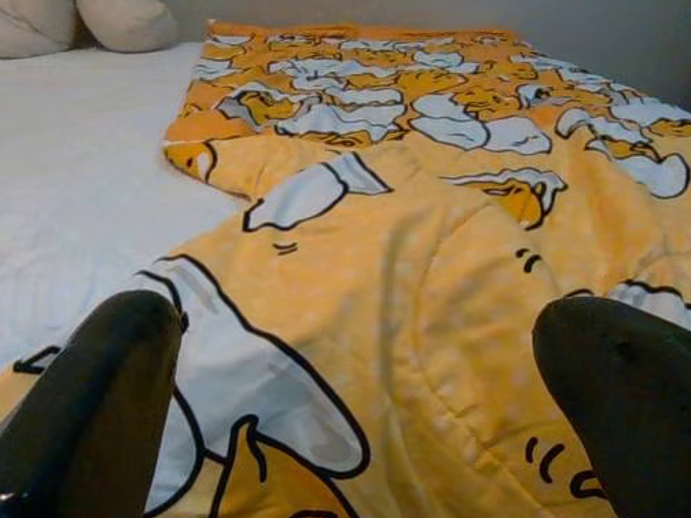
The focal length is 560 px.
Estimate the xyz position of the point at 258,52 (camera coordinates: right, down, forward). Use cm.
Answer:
(-19.2, -45.5, 123.5)

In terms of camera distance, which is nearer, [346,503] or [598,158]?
[346,503]

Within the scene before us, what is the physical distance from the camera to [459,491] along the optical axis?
38.8 cm

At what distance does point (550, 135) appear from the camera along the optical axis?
76.7 centimetres

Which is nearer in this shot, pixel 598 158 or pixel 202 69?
pixel 598 158

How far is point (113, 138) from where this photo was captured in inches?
30.90

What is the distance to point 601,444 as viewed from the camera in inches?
3.42

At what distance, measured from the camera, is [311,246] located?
0.476m

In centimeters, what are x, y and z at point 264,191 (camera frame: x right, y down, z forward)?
(-8.5, -6.9, 57.9)

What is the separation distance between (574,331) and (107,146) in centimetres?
77.6

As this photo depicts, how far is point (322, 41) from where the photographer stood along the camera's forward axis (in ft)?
4.427

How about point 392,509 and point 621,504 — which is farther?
point 392,509

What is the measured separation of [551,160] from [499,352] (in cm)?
38.2

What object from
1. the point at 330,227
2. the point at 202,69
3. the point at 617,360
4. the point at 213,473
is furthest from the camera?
the point at 202,69

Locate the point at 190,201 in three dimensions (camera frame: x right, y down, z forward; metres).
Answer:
(-0.170, -0.063, 0.607)

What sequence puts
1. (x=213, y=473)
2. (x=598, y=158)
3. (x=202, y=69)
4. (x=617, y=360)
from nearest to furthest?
(x=617, y=360) < (x=213, y=473) < (x=598, y=158) < (x=202, y=69)

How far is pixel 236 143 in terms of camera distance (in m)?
0.686

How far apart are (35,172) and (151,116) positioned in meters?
0.243

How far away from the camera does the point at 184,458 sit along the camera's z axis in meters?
0.370

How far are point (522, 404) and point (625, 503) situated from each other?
30.6 centimetres

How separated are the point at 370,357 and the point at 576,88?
0.812 m

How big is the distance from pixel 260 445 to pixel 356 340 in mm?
97

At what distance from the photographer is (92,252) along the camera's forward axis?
0.511 meters
